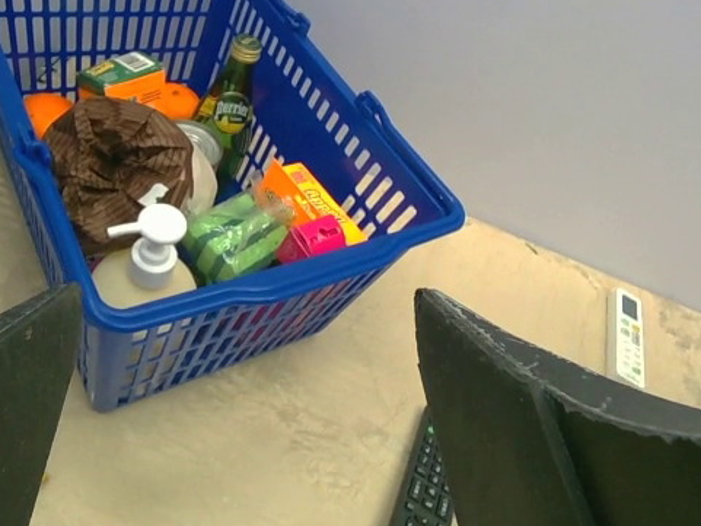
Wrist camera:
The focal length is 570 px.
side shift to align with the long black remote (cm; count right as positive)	+12.4
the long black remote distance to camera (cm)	45.0
